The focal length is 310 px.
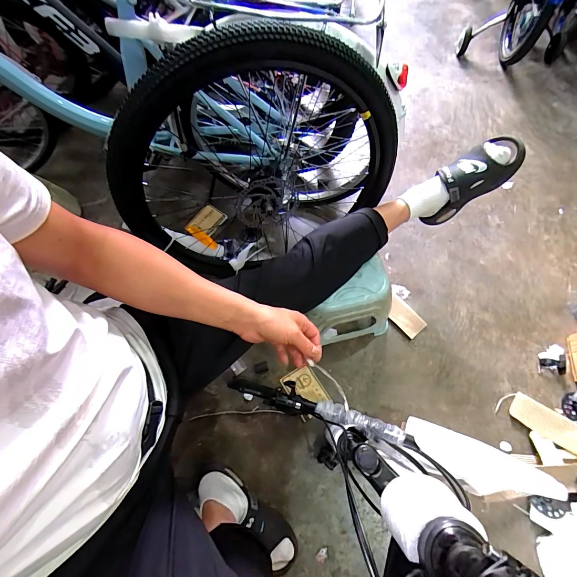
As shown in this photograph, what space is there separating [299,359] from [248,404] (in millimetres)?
393

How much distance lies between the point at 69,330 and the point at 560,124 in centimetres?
185.1

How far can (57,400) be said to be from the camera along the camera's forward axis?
280mm

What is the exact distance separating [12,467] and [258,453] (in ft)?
2.163

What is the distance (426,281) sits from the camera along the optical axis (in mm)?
989

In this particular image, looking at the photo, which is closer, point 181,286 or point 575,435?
point 181,286

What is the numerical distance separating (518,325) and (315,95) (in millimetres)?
1004

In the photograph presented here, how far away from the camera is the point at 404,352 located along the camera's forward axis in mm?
898

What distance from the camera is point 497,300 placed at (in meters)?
0.965

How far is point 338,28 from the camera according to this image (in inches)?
21.35

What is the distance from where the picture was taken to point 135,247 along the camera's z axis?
16.40 inches

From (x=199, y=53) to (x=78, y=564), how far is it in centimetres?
69.4

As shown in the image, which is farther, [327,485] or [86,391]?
[327,485]

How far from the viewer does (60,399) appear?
28.2 centimetres

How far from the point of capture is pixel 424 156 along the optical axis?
125.4 centimetres

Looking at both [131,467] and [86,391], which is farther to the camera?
[131,467]

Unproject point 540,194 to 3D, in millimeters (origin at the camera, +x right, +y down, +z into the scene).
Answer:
(935, -348, 1147)

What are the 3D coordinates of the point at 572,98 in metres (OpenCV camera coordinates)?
(1.354, -0.909, 1.477)

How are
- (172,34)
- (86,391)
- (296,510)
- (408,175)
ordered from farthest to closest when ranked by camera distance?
(408,175) > (296,510) > (172,34) > (86,391)

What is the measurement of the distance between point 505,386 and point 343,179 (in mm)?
761

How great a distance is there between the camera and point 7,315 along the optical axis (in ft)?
0.767

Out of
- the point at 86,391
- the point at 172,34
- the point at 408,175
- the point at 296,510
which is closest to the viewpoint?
the point at 86,391

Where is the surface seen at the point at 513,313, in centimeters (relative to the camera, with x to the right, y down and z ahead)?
(68.9, 7.6, 94.6)
